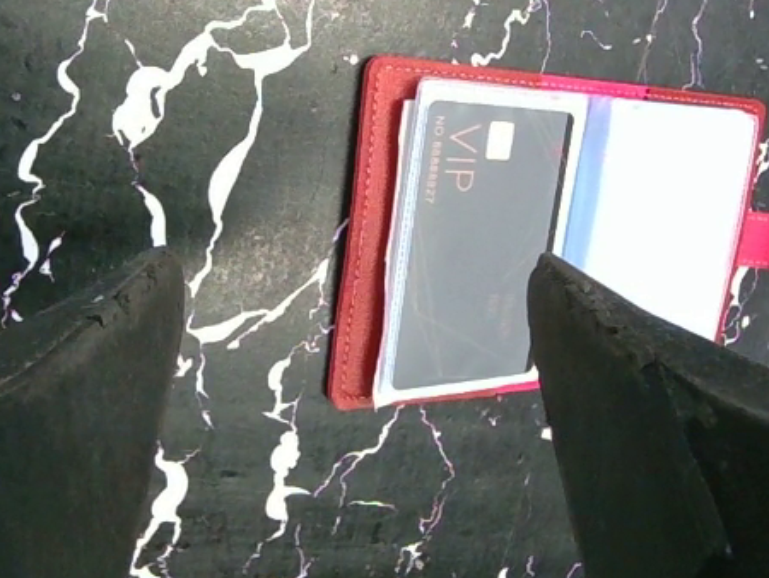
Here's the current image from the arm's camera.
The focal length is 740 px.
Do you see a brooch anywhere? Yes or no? No
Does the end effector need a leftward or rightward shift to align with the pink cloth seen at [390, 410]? I can't answer that: there isn't a pink cloth in the photo.
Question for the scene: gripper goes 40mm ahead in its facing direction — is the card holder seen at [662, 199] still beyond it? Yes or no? Yes
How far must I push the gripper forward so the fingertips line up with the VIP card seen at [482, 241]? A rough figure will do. 44mm
